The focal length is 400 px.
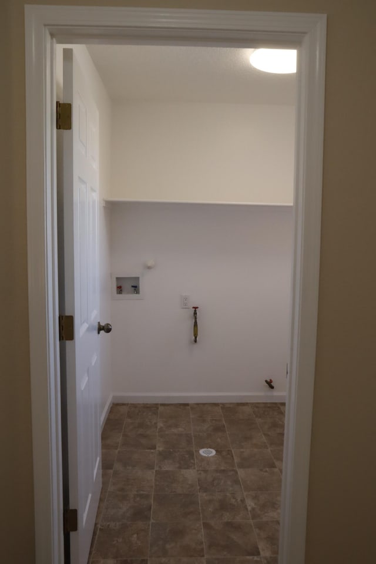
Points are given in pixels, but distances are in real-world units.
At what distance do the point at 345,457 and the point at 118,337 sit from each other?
256cm

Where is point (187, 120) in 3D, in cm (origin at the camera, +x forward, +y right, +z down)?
(356, 0, -144)

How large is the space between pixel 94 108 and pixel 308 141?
46.7 inches

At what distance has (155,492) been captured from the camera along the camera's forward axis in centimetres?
245

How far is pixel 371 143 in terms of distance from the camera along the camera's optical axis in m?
1.38

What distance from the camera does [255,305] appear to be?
379 cm

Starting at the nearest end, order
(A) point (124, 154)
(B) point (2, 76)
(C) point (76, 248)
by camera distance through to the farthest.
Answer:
(B) point (2, 76) → (C) point (76, 248) → (A) point (124, 154)

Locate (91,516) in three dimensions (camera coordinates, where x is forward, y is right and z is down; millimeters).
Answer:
(1975, -475, 1150)

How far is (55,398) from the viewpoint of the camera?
143 cm

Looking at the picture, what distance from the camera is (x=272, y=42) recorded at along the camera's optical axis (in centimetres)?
137

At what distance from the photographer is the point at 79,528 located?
168 cm

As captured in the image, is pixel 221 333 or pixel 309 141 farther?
pixel 221 333

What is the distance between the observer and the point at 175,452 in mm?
2930

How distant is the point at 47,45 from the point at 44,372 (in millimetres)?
1086

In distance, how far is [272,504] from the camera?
7.73ft

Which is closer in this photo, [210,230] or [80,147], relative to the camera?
[80,147]

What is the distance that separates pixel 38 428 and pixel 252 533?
1393mm

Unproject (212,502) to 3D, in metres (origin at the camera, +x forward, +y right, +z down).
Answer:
(2.37, 0.14, 1.30)

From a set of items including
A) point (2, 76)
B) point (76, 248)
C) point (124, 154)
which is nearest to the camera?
point (2, 76)

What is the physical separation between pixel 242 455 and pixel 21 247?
2.28 m

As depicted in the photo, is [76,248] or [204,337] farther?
[204,337]

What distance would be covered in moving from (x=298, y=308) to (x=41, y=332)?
893mm

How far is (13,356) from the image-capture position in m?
1.38
